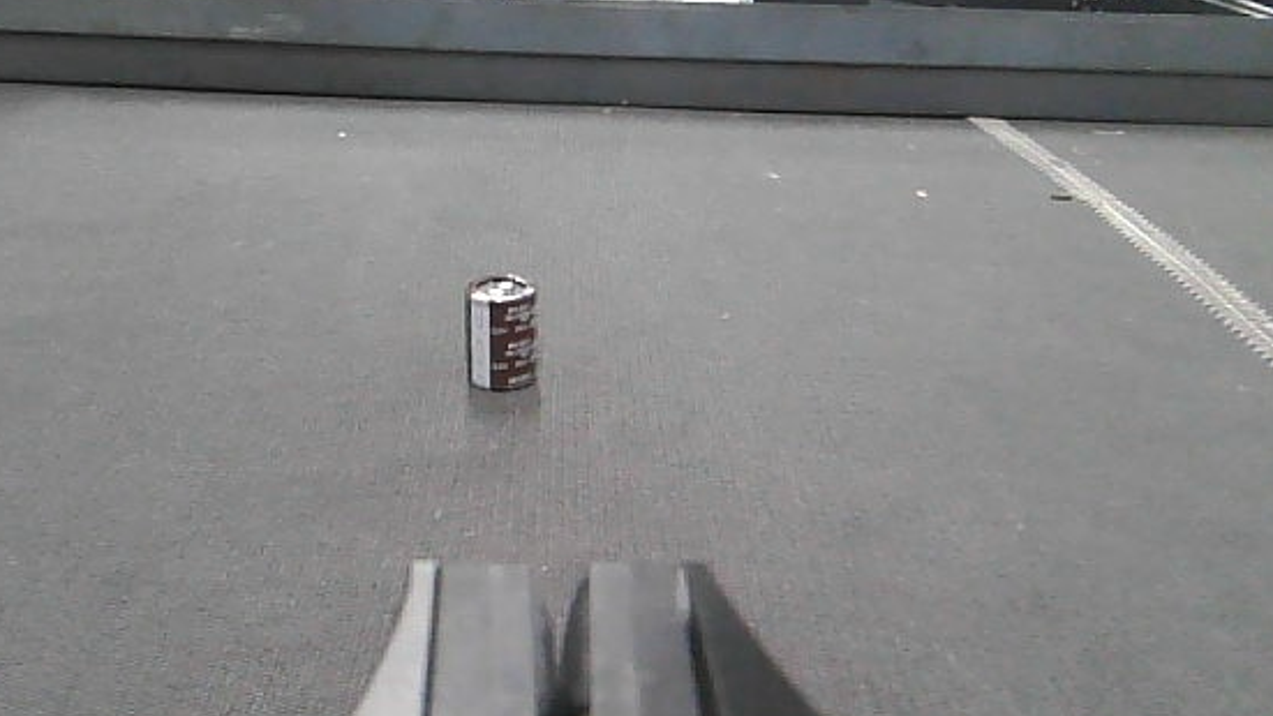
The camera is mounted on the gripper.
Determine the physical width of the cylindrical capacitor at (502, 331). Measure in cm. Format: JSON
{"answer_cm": 2.9}
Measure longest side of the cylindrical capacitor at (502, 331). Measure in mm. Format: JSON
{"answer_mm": 48}
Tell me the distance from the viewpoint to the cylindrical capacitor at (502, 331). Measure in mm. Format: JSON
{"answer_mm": 466}
